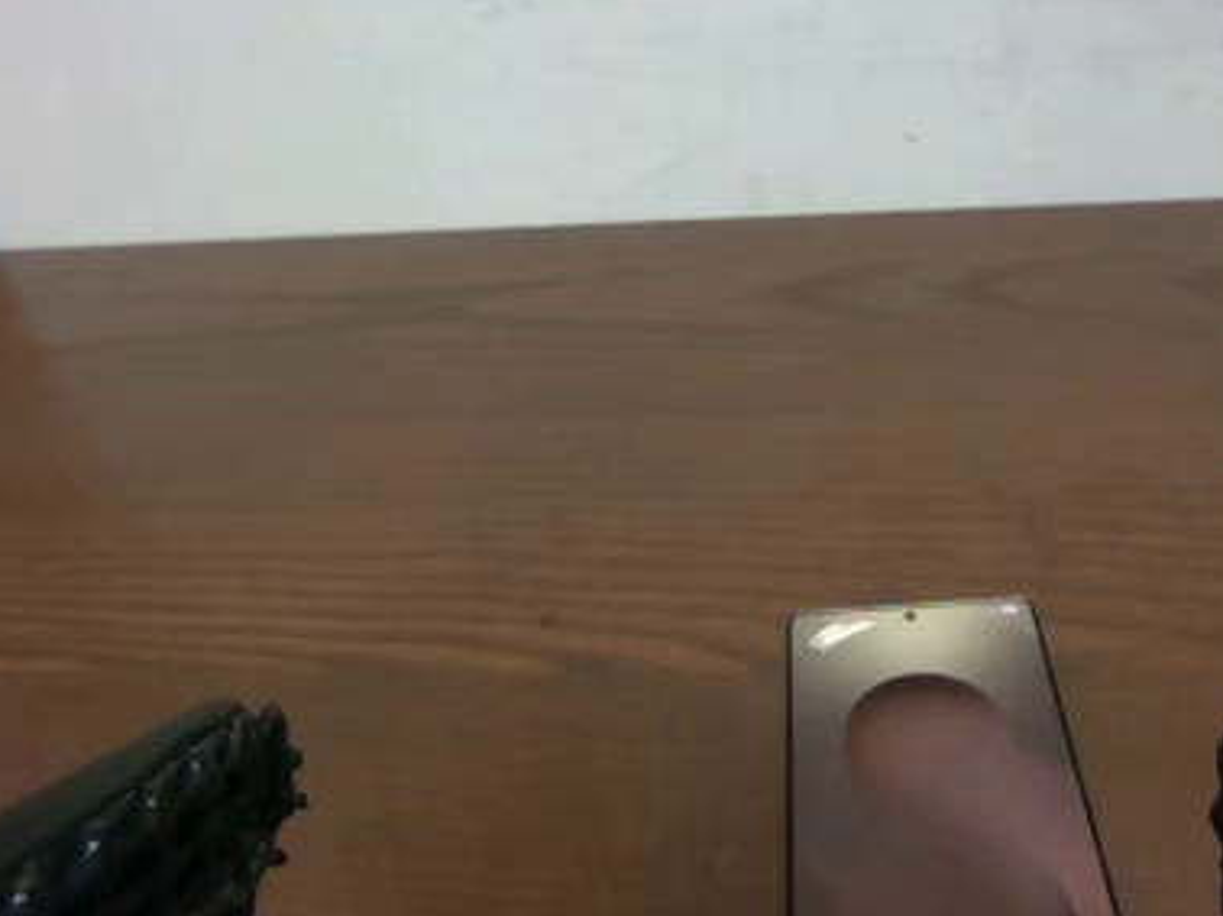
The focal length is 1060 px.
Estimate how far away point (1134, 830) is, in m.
0.265
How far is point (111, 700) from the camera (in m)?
0.328
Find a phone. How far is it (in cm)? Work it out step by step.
Location: (946, 839)
Endpoints: (792, 787), (1080, 784)
Size in the image = √((1080 - 792)² + (787 - 784)²) = 288 px
Real size ≈ 7.6 cm
Distance from the camera = focal length × real size / size in the image = 1060 × 7.6 / 288 = 28.0 cm
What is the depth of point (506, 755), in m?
0.300
